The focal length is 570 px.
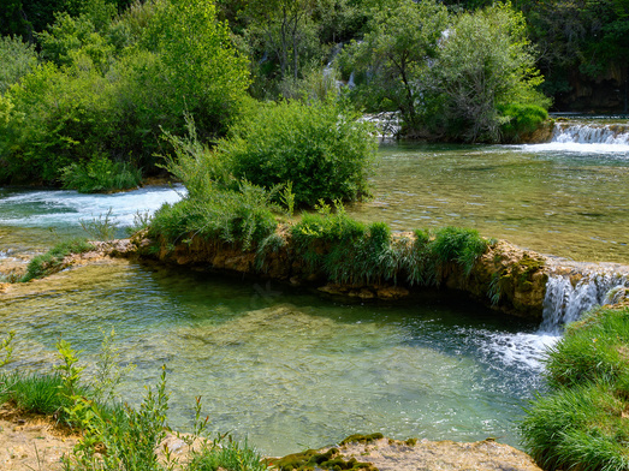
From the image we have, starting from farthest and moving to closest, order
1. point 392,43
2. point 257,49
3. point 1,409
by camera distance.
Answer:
1. point 257,49
2. point 392,43
3. point 1,409

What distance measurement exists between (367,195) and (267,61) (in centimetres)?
2533

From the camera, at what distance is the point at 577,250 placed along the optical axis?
863 centimetres

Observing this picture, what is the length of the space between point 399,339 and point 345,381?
1.35m

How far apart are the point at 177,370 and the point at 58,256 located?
207 inches

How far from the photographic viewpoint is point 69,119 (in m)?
18.8

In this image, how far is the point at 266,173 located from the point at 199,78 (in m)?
9.28

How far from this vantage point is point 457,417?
5376 millimetres

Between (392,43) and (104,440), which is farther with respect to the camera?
(392,43)

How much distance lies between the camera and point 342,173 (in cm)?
1211

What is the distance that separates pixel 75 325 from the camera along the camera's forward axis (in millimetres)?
7443

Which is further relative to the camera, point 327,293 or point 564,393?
point 327,293

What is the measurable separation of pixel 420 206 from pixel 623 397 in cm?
761

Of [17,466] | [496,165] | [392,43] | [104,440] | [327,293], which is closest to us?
[104,440]

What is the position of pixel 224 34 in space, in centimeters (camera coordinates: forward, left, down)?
(2081, 343, -761)

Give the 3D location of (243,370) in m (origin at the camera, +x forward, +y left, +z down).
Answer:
(6.24, 0.79, 1.44)

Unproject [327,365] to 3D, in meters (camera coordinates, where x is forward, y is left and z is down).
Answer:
(6.38, -0.12, 1.40)

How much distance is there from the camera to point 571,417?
441 centimetres

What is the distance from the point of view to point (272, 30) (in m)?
32.3

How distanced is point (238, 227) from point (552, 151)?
53.1 ft

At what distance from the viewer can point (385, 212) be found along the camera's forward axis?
11.6 meters

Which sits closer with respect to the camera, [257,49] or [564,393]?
[564,393]

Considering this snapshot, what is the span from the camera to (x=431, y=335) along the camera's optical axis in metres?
7.24
